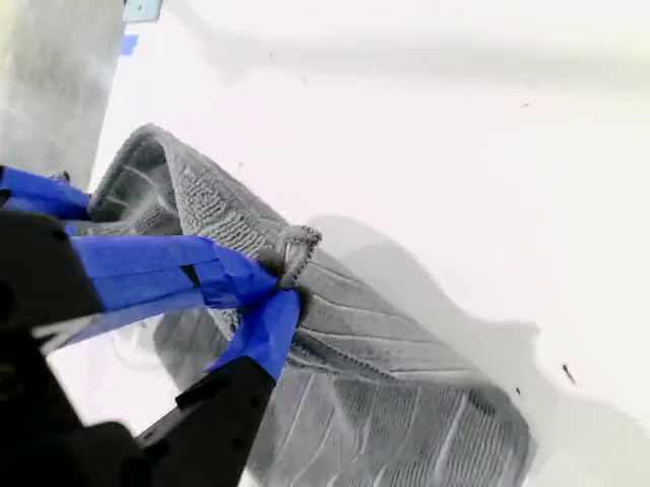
### How far is point x=632, y=447 from me, looking through this camera?
A. 0.177 m
B. 0.045 m
C. 0.071 m
D. 0.113 m
A. 0.177 m

### Work out which of point x=585, y=174 and point x=306, y=148 is closer to the camera.
A. point x=306, y=148
B. point x=585, y=174
B. point x=585, y=174

### Is it point x=415, y=211 or point x=297, y=159 that's closer to the camera?
A. point x=297, y=159
B. point x=415, y=211
B. point x=415, y=211

